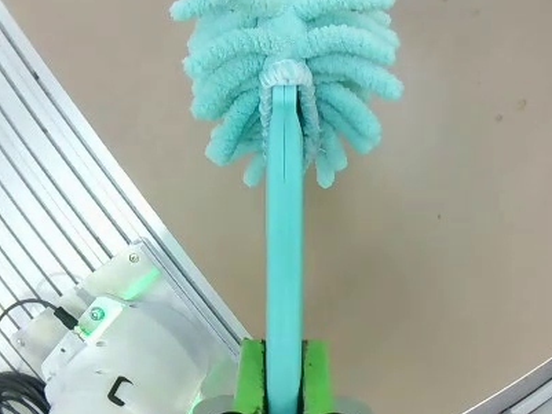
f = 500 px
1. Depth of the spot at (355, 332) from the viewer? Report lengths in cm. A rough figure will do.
40 cm
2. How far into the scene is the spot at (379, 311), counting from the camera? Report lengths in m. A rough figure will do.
0.40 m
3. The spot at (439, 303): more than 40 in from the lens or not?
Nope
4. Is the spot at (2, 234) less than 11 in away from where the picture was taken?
Nope
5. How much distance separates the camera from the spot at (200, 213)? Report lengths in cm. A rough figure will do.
39 cm
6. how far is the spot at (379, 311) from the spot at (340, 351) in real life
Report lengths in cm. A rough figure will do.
5 cm
